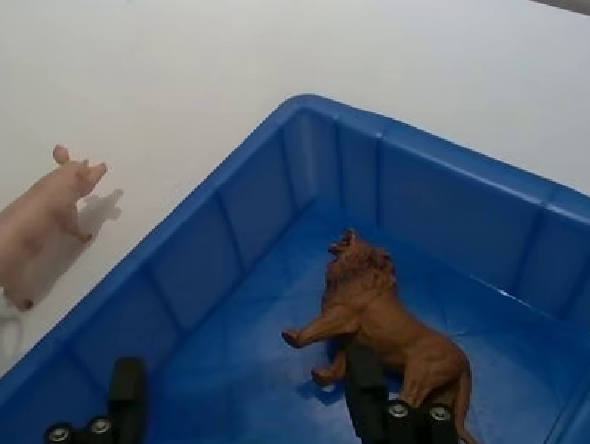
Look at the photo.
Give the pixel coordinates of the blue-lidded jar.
I can't spot any blue-lidded jar.
